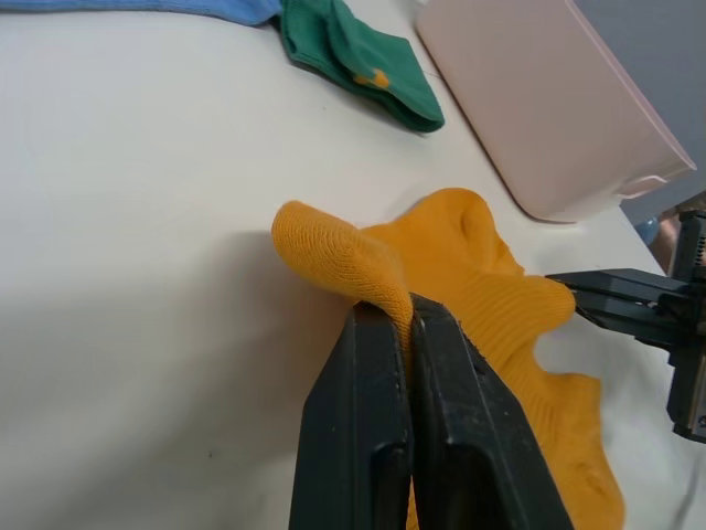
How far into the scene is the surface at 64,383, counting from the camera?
approximately 8.8 cm
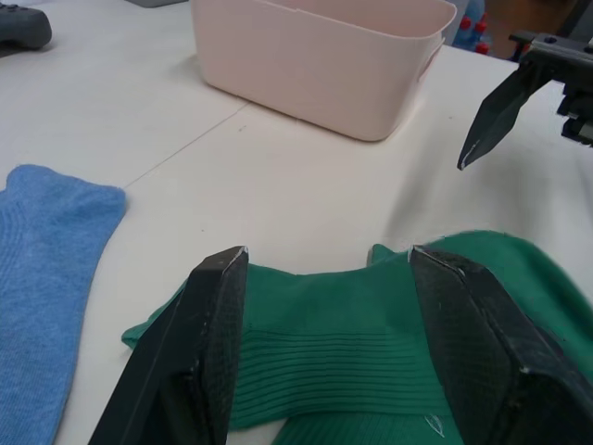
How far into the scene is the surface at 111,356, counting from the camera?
approximately 16.9 cm
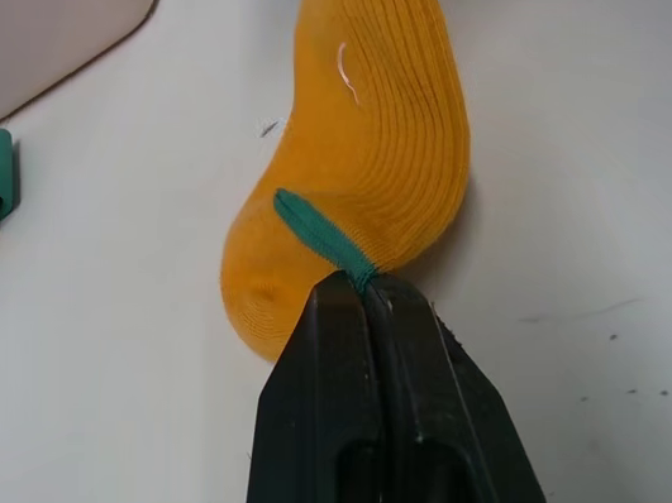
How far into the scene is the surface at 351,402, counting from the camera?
approximately 6.1 cm
